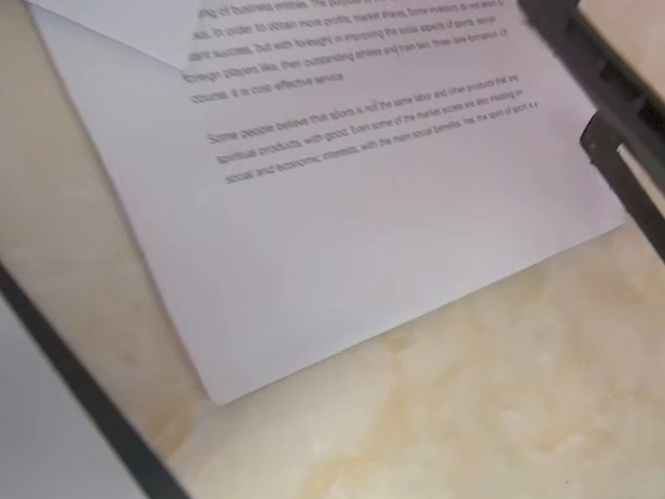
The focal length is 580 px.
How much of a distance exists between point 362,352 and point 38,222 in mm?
100

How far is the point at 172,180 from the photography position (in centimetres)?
21.4

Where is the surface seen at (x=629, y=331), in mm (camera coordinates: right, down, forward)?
(145, 36, 261)

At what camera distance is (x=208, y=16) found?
0.230 m

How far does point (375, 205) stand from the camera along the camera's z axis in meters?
0.234

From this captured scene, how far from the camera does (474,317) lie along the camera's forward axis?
0.774ft

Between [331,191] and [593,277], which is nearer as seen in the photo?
[331,191]

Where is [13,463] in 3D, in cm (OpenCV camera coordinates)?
(-8.2, 5.6, 18.2)

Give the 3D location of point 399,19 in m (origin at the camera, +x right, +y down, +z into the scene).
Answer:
(0.030, -0.086, 0.255)

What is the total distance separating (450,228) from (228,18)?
10.2 cm

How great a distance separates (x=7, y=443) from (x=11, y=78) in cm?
9.6

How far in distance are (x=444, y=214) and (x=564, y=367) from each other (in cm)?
8.4

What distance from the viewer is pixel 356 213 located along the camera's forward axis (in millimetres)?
231

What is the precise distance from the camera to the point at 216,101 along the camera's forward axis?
224 millimetres

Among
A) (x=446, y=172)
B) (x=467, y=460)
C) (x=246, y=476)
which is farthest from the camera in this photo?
(x=446, y=172)

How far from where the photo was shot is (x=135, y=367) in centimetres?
19.8

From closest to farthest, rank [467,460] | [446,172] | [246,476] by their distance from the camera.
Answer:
[246,476]
[467,460]
[446,172]

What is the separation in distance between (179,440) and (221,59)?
11.9cm

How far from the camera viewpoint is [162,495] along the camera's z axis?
190 mm

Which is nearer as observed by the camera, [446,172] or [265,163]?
[265,163]

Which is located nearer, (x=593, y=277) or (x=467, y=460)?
(x=467, y=460)

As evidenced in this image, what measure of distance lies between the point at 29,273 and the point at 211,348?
0.050m

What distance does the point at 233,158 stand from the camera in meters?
0.221
